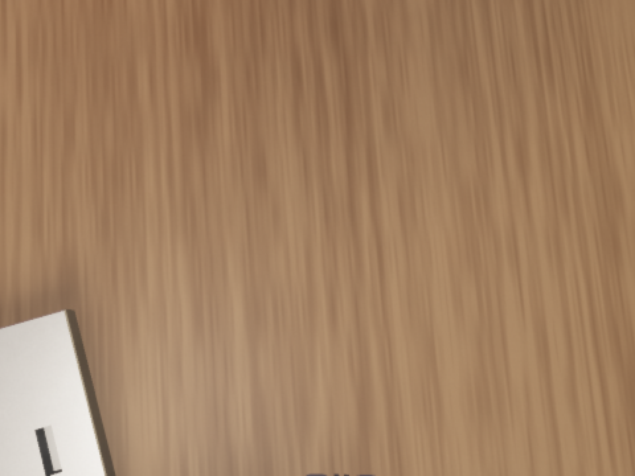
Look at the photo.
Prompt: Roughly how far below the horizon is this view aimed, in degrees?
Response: 80

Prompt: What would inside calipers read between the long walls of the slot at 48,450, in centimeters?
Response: 0.5

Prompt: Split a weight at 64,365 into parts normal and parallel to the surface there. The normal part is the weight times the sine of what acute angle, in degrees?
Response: 90

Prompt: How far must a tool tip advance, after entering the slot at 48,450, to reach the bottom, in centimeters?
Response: 0.9

